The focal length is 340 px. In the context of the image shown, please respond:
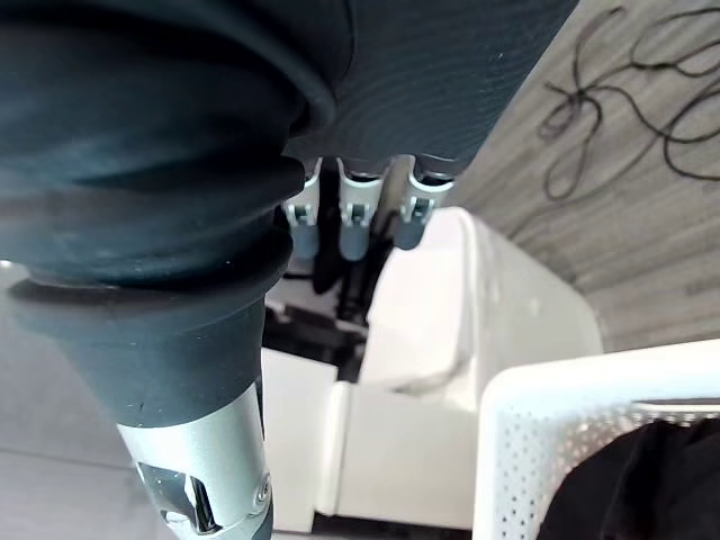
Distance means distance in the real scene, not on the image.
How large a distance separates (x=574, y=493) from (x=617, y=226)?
2.455 feet

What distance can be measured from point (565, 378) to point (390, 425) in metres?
0.27

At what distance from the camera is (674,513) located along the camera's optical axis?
19.0 centimetres

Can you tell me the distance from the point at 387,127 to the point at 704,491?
0.26 meters

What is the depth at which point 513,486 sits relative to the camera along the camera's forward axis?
0.22 meters

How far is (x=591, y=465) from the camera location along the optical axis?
236 mm

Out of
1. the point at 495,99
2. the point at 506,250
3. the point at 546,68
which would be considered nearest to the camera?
the point at 495,99

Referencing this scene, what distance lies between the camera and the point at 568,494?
233 mm

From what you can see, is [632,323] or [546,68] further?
[546,68]

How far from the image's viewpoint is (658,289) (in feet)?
2.15

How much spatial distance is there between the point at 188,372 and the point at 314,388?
15.05 inches

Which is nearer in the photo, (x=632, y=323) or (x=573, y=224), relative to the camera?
(x=632, y=323)

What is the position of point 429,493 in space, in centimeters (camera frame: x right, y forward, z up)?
(9.7, 41.7, -25.6)

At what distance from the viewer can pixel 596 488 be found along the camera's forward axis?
227mm

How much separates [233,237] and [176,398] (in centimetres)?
3.6

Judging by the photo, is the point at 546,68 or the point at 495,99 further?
the point at 546,68

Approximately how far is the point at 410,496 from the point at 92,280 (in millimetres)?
452

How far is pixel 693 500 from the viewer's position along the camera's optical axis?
0.18 m

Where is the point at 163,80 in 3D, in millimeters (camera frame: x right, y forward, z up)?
(-21, 38, 23)

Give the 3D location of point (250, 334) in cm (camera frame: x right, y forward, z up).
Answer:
(-2.1, 7.1, -1.0)

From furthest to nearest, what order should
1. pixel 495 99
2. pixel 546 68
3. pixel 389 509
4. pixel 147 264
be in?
pixel 546 68 → pixel 389 509 → pixel 495 99 → pixel 147 264

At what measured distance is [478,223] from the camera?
64.1cm

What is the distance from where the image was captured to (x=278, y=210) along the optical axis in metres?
0.08
